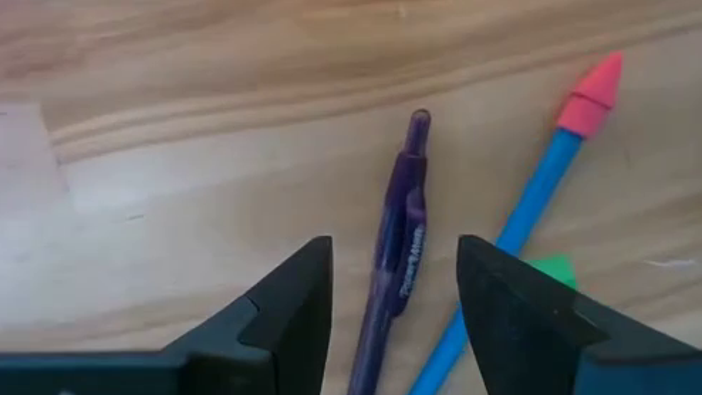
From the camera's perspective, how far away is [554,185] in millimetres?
135

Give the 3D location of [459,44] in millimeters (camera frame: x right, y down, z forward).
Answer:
(32, -46, 135)

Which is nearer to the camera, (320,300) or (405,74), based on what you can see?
(320,300)

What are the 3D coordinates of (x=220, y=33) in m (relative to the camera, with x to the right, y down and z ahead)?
(-0.040, -0.051, 0.141)

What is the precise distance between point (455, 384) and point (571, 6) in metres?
0.124

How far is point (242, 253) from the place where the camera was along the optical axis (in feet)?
0.507

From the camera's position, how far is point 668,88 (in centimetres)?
13.1

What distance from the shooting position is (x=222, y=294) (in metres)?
0.158

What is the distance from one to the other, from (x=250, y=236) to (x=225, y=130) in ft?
0.117

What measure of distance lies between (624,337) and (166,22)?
0.144 m

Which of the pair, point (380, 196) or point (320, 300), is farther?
point (380, 196)

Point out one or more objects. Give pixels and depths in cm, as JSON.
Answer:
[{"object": "purple pen", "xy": [401, 239], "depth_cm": 14.2}]

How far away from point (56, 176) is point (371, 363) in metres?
0.123

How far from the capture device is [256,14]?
5.47 inches

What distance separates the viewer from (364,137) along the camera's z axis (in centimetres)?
14.3

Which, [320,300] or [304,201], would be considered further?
[304,201]

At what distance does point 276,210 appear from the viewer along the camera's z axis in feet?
0.494

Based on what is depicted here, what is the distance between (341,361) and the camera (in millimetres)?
158
